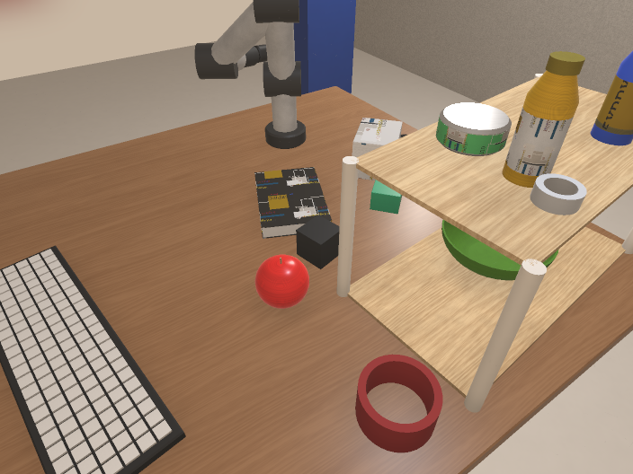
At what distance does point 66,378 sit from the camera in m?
0.535

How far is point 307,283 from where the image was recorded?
0.621m

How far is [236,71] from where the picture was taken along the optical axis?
95.0 cm

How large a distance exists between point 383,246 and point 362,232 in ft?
0.160

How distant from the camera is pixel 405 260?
0.710m

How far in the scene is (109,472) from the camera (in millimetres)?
453

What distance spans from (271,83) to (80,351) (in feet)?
2.063

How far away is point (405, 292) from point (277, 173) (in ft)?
1.231

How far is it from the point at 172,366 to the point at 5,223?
1.611ft

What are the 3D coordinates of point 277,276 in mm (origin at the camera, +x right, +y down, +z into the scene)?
(-54, 55, 596)

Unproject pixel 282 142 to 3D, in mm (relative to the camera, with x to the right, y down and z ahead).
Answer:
(-78, -220, 990)

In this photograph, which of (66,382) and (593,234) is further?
(593,234)

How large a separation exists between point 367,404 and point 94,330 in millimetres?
381

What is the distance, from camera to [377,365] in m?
0.514

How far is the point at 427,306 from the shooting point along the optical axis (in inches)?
25.06

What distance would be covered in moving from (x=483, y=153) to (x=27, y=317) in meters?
0.652

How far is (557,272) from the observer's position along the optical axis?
690mm

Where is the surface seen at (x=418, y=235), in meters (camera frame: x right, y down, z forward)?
(0.182, -0.003, 0.768)

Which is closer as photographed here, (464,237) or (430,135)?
(430,135)

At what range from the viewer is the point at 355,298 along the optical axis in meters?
0.648
